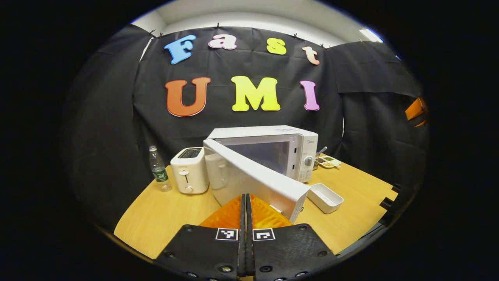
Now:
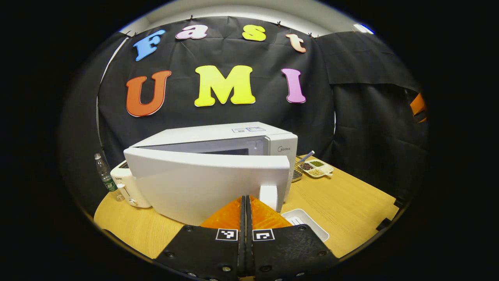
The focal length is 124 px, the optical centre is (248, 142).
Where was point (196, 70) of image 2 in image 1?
[232, 79]
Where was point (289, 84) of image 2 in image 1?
[306, 94]
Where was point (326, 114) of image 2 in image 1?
[336, 119]
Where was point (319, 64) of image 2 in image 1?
[331, 76]
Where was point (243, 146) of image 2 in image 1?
[285, 140]
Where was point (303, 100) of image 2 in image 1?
[317, 107]
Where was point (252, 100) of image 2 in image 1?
[278, 108]
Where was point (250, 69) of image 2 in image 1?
[275, 81]
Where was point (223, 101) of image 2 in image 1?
[255, 108]
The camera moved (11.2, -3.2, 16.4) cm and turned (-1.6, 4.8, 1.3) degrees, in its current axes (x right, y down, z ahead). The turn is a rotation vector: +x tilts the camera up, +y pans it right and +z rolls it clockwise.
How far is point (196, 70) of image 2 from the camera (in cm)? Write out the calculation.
Match in image 1: (232, 79)
Lens distortion: too large to triangulate
Depth by eye ≈ 55.4 cm
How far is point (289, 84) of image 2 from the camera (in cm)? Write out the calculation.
Match in image 1: (306, 94)
Lens distortion: too large to triangulate
Depth by eye ≈ 71.9 cm
